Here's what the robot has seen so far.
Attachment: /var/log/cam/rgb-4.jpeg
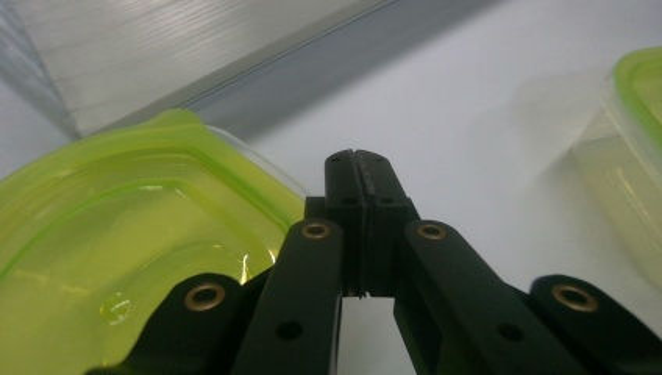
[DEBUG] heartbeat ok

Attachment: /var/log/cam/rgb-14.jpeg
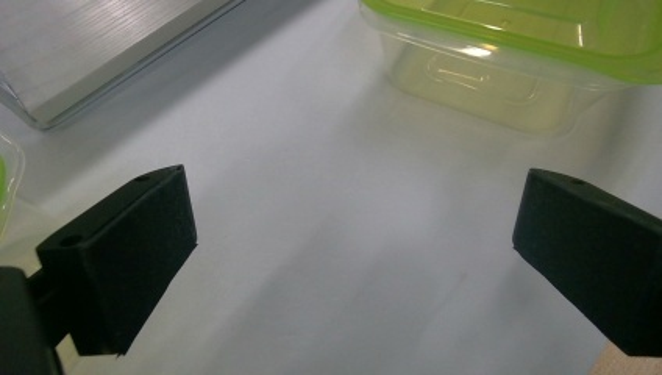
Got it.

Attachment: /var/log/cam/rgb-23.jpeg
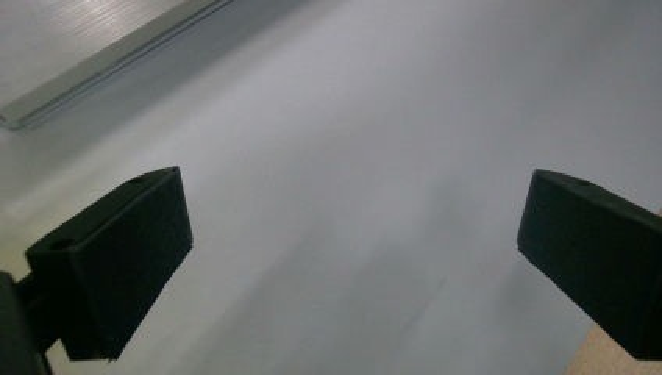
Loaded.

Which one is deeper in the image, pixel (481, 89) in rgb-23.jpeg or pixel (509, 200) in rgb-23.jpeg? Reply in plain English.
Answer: Of pixel (509, 200) in rgb-23.jpeg and pixel (481, 89) in rgb-23.jpeg, the one sitting further away is pixel (481, 89) in rgb-23.jpeg.
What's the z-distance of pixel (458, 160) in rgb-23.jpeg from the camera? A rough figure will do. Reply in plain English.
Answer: Pixel (458, 160) in rgb-23.jpeg sits 0.15 meters from the camera.
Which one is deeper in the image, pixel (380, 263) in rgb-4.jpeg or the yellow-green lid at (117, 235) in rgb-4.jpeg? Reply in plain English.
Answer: As for the yellow-green lid at (117, 235) in rgb-4.jpeg and pixel (380, 263) in rgb-4.jpeg, the farther away is the yellow-green lid at (117, 235) in rgb-4.jpeg.
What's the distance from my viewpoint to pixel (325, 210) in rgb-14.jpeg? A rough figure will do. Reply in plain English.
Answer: Pixel (325, 210) in rgb-14.jpeg is at a depth of 0.14 meters.
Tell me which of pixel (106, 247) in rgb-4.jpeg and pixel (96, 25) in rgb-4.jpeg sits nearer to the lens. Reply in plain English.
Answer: Measured from the camera, the closer of pixel (106, 247) in rgb-4.jpeg and pixel (96, 25) in rgb-4.jpeg is pixel (106, 247) in rgb-4.jpeg.
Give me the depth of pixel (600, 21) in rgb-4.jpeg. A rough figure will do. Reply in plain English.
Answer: The estimated depth of pixel (600, 21) in rgb-4.jpeg from the camera is 0.23 meters.
